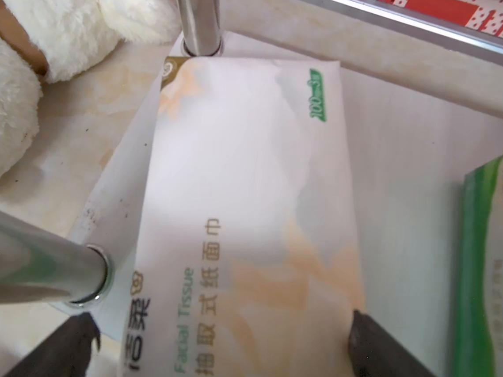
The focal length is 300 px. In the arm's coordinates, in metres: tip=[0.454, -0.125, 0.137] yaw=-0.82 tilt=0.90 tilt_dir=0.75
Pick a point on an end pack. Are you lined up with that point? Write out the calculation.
End pack: at (246, 199)
Where the gripper would land if lowered straight down: (215, 329)
Error right in the image ~ 0.012 m
Error up in the image ~ 0.042 m
Image right, in the arm's axes = (cos(yaw), sin(yaw)) = (cos(-0.82), sin(-0.82)) = (0.682, -0.731)
Image up, in the arm's axes = (-sin(yaw), cos(yaw)) = (0.731, 0.682)
Move = error right * image right + error up * image up = 0.012 * (0.682, -0.731) + 0.042 * (0.731, 0.682) = (0.039, 0.020) m
Goal = tip + move = (0.454, -0.125) + (0.039, 0.020) = (0.493, -0.105) m
Distance to move = sqrt(0.039**2 + 0.020**2) = 0.044 m
Lined up (within 0.02 m)? 0.044 >= 0.02, so no
